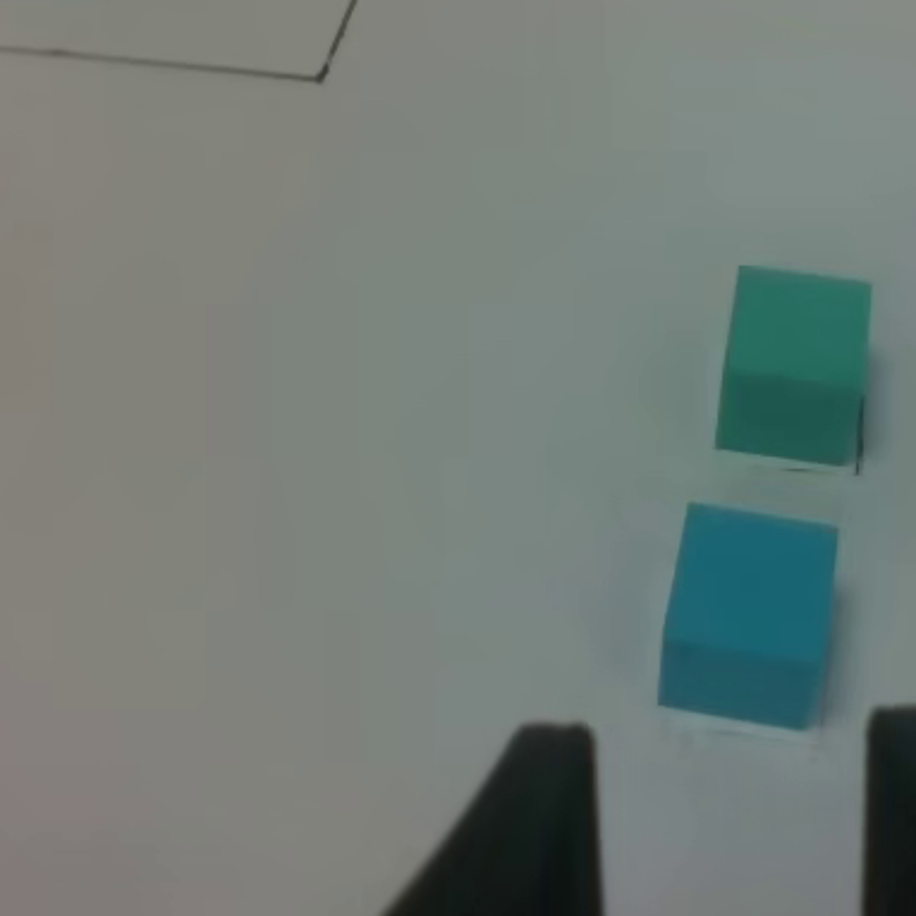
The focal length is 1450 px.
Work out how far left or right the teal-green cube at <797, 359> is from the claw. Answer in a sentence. Taken left-right from the claw, the teal-green cube at <797, 359> is located 43 millimetres to the right.
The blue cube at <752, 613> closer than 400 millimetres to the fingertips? yes
